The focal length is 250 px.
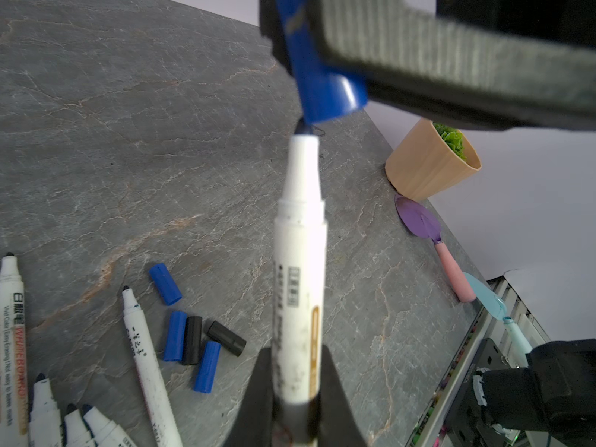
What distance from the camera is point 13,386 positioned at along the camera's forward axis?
0.475ft

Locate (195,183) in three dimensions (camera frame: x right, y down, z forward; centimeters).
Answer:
(-11.8, -4.3, 28.5)

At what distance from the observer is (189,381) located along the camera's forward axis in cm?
19.9

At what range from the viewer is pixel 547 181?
19.39 inches

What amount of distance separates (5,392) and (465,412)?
1.443ft

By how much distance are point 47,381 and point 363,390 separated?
0.269m

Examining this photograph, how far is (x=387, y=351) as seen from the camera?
315mm

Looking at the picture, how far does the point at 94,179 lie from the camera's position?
0.755 ft

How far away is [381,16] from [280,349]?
0.067 m

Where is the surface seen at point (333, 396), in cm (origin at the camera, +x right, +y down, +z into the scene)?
(0.9, 4.1, 6.5)

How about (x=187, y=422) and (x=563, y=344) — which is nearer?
(x=187, y=422)

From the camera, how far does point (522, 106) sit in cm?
5.0

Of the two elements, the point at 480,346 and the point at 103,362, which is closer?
the point at 103,362

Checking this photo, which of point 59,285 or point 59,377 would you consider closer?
point 59,377

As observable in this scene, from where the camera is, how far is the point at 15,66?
0.786 ft

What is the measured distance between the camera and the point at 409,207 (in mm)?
487

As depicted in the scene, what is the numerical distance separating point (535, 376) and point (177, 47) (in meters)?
0.628
